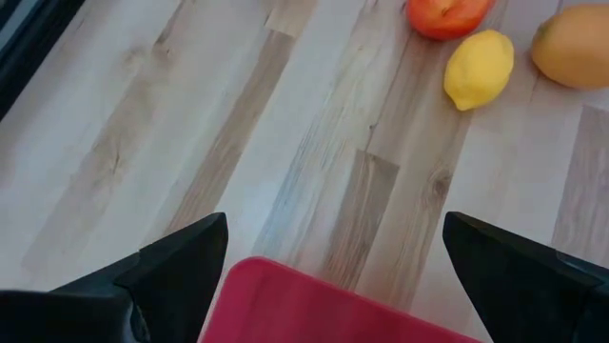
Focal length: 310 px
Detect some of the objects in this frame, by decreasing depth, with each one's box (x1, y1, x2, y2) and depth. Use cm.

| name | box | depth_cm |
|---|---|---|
| red plastic tray | [201, 257, 478, 343] | 24.4 |
| yellow lemon | [443, 30, 514, 111] | 24.1 |

